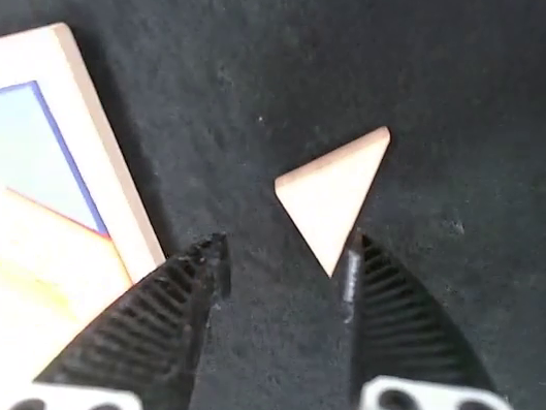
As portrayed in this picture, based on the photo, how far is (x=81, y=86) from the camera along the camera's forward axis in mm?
117

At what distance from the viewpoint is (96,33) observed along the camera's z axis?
11.6 cm

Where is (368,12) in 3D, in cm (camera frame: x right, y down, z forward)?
(2.4, -4.7, 11.4)

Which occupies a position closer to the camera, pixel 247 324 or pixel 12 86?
pixel 12 86

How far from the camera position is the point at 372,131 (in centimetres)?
13.1

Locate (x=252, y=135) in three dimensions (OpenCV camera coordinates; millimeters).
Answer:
(-6, -20, 131)

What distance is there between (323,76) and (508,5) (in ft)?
0.154

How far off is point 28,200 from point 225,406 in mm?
114

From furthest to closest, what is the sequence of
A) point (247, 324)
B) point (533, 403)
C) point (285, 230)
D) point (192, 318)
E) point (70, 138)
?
point (533, 403) > point (247, 324) > point (285, 230) > point (70, 138) > point (192, 318)

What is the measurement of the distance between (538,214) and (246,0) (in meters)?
0.107

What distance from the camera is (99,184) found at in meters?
0.130

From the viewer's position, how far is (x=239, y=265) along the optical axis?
156 mm

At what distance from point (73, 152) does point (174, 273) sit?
46 millimetres

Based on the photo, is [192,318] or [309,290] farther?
[309,290]

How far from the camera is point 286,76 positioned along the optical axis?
0.402 feet

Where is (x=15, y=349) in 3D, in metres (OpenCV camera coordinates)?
(-0.092, 0.051, 0.168)

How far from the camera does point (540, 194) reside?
0.467 ft

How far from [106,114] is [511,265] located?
0.441ft

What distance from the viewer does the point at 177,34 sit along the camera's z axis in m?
0.117

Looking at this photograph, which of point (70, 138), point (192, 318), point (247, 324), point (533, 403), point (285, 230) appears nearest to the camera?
point (192, 318)

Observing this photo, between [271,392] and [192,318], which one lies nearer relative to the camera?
[192,318]

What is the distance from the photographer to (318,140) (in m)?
0.132

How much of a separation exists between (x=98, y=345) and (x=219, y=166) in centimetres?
6.3
